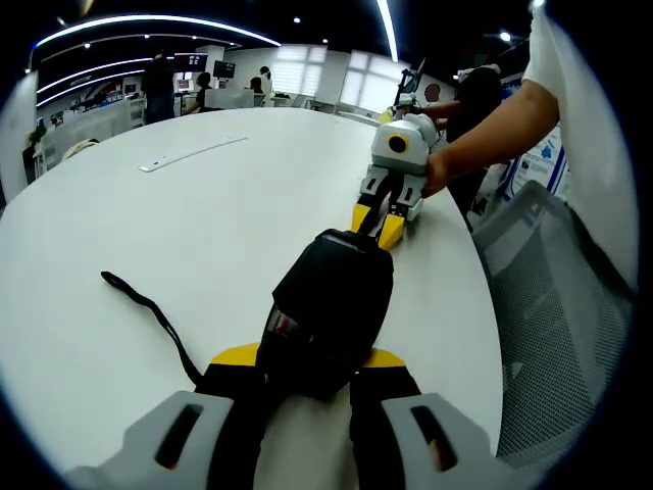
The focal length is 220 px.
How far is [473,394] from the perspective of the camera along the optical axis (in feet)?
0.383

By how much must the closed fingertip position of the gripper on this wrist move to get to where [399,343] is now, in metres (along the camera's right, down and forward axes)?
(0.061, 0.017, 0.036)

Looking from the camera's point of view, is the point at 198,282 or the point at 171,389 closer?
the point at 171,389

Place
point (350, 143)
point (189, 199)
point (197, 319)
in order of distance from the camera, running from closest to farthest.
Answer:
1. point (197, 319)
2. point (189, 199)
3. point (350, 143)

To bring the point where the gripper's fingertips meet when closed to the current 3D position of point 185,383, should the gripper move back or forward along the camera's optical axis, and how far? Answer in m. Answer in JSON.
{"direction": "back", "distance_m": 0.022}

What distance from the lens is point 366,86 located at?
405.1cm

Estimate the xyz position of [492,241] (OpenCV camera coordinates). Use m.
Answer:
(0.320, -0.014, 0.300)

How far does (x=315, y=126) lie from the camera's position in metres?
0.840

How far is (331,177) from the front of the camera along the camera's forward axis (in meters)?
0.378

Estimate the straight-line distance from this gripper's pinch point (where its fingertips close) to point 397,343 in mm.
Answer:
71

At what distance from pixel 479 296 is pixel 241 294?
0.900 ft

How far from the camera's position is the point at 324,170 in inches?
15.55

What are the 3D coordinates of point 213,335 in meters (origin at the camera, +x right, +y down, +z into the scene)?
(-0.071, 0.058, 0.124)

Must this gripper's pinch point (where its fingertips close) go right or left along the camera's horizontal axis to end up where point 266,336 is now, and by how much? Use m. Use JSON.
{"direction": "left", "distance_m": 0.023}

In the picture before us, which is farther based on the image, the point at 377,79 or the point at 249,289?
the point at 377,79

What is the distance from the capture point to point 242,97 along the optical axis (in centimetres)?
142.9

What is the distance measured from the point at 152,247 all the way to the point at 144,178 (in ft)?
0.651

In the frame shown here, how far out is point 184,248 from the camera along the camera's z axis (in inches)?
6.82

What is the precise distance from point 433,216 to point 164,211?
425 millimetres

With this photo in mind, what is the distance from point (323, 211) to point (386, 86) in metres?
5.534

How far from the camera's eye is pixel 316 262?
7.9 centimetres

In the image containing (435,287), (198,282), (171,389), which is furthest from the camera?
(435,287)

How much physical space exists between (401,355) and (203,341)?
14.4 cm

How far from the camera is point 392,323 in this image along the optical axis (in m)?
0.166

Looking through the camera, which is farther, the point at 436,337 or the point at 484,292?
the point at 484,292

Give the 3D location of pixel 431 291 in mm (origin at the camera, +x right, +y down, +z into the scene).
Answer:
(120, 45, 205)

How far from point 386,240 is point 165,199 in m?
0.277
